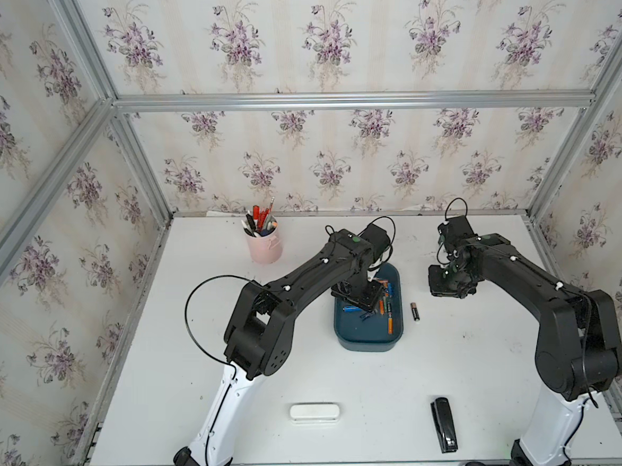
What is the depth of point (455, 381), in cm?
89.5
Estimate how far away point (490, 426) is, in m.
0.830
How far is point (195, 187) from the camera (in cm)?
118.8
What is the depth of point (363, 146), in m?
1.102
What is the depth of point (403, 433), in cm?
82.3
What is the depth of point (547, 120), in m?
1.040
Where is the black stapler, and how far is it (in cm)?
(443, 419), 80.7 cm
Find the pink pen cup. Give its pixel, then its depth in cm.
(269, 247), 103.9 cm
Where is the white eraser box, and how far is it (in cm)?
(308, 412), 80.9 cm
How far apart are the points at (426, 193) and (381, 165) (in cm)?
18.8
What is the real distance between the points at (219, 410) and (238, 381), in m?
0.060
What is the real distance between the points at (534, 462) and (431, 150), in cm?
79.5
